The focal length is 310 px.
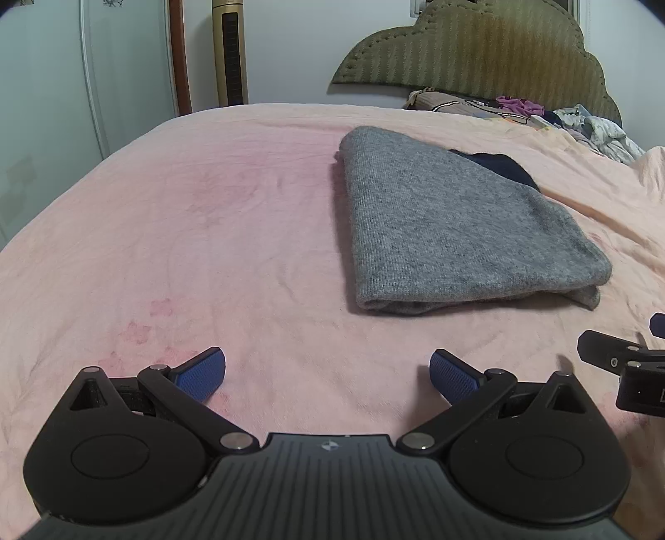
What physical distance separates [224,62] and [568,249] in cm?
135.2

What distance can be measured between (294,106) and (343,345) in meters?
0.658

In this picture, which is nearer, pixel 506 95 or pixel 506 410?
pixel 506 410

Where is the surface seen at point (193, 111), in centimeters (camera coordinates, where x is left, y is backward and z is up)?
(70.1, -130.6, 85.6)

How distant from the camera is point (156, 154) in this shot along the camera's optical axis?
0.432 metres

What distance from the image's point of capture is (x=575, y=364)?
0.156 metres

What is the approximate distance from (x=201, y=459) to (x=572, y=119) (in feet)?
6.433

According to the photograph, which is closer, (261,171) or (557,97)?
(261,171)

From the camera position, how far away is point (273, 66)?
1.213 meters

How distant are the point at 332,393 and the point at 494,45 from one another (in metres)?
1.775

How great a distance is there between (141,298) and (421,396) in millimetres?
193

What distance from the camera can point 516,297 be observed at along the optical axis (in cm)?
18.8

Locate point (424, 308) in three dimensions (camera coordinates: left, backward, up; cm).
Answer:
(-5.7, -18.2, -1.8)

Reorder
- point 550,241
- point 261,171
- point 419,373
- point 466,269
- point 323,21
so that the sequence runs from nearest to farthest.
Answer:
point 419,373 < point 466,269 < point 550,241 < point 261,171 < point 323,21

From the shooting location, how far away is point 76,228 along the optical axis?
0.269 m

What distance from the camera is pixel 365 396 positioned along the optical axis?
5.70 inches

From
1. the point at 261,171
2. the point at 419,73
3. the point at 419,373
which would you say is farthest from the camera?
the point at 419,73

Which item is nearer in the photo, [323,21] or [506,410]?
[506,410]

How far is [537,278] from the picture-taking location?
0.577 ft

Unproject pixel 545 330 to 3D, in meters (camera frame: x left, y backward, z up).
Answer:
(-0.149, -0.175, -0.036)

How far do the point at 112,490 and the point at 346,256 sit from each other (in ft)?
0.668

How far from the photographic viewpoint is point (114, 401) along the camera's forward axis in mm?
66

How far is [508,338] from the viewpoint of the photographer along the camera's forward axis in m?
0.172
